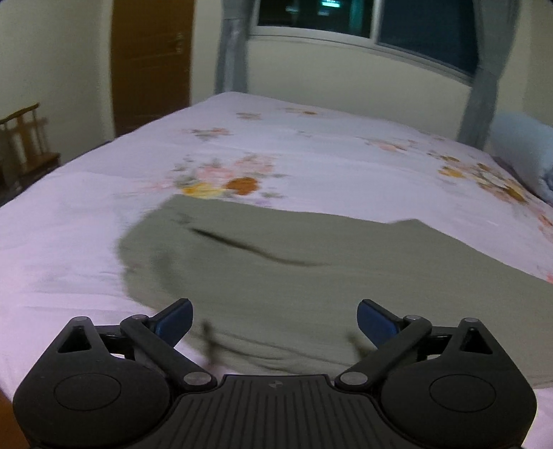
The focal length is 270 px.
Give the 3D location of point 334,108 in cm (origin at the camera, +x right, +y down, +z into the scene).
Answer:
(37.5, -76.4, 160.3)

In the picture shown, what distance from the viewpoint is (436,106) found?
1.44 metres

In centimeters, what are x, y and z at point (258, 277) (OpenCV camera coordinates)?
(-1.7, 5.0, 24.9)

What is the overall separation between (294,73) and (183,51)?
0.82 m

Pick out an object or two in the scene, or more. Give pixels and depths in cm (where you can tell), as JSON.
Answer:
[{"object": "bed", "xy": [311, 141], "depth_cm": 66.9}, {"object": "pants", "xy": [311, 276], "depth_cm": 25.5}, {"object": "wooden chair", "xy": [26, 141]}, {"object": "dark window", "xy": [365, 16]}, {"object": "brown door", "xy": [153, 59], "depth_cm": 158.2}]

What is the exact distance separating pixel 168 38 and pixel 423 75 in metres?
1.79

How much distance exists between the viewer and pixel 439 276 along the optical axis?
0.878 ft

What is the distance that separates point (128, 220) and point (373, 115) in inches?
65.44

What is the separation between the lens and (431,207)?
43.6cm

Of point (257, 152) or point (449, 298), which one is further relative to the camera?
point (257, 152)

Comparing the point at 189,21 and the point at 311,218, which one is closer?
the point at 311,218

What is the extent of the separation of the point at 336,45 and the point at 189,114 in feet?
3.87

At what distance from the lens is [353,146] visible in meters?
0.68

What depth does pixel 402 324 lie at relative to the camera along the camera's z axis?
0.319 feet

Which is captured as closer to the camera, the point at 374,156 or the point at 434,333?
the point at 434,333

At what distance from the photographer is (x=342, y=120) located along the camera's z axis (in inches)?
38.44

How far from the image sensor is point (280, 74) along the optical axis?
5.121ft

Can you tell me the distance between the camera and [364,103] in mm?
1548
